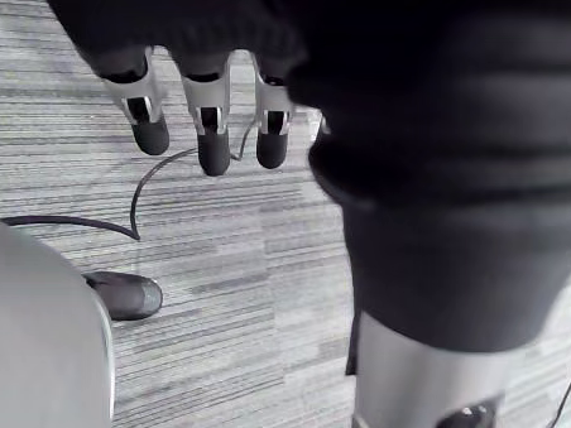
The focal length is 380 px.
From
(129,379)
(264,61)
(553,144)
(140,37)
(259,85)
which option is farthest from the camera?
(129,379)

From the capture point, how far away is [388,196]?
0.243 ft

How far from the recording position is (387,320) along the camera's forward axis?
0.088 m

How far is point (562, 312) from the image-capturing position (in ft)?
3.643

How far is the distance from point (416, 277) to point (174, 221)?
581 mm

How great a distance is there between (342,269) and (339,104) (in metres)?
0.718

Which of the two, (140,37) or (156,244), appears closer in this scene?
(140,37)

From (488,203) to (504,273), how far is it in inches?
0.57

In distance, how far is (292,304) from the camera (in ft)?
2.319

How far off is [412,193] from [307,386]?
71.1 centimetres

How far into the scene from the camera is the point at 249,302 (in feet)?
2.193

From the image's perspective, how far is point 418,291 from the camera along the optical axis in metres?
0.080

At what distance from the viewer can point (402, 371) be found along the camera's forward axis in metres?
0.089

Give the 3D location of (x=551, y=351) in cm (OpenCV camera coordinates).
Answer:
(68.8, 36.0, 106.5)

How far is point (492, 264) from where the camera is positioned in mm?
72

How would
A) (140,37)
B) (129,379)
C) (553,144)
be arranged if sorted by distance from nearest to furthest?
(553,144) → (140,37) → (129,379)

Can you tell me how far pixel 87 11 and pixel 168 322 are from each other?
58.6cm

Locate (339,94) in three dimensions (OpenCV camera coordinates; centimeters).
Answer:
(1.0, -2.2, 7.1)

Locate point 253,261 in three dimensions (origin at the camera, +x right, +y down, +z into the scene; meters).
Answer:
(-0.058, 0.086, 0.678)

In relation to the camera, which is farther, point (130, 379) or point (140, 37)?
point (130, 379)

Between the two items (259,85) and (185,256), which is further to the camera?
(185,256)

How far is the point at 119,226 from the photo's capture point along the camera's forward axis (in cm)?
58.5
